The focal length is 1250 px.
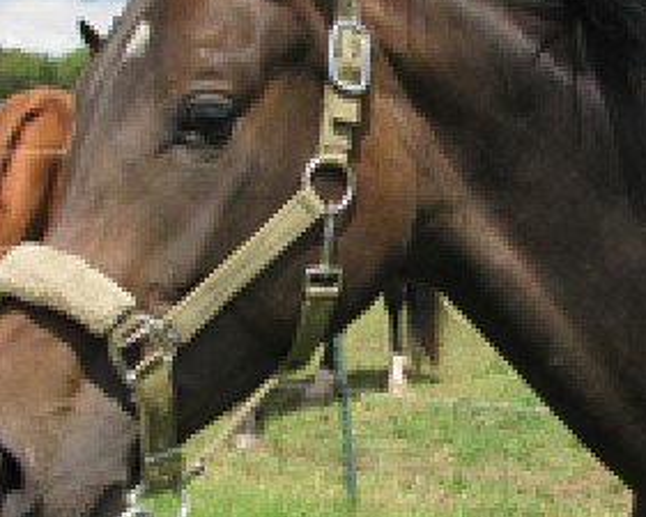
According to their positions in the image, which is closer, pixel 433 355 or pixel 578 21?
pixel 578 21

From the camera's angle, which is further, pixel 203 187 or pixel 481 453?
pixel 481 453

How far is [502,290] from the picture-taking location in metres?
1.97

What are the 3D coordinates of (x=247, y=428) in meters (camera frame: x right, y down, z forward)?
(-0.48, 1.08, 7.97)

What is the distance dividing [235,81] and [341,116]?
0.16 m

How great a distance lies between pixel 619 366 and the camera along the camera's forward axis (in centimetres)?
199

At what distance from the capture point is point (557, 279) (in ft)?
6.46

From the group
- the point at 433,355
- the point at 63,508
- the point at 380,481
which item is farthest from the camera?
the point at 433,355

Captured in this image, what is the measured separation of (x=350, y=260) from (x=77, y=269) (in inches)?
15.3

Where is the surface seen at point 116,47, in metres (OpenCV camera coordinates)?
(-0.30, -0.30, 1.84)

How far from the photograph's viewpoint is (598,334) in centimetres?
198

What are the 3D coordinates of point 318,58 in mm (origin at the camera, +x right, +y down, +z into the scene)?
(-6, -291, 1833)

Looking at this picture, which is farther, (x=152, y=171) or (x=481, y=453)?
(x=481, y=453)

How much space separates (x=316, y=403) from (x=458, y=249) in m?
7.19

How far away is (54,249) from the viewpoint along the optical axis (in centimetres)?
176

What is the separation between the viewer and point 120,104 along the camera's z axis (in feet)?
5.87

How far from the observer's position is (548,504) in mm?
6216

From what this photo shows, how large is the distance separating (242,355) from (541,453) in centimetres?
557

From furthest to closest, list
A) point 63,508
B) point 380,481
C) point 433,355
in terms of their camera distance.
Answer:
point 433,355
point 380,481
point 63,508

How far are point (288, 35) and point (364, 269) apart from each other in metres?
0.36

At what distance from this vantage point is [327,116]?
1.81m

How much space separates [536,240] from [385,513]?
4204mm

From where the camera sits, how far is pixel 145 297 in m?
1.75
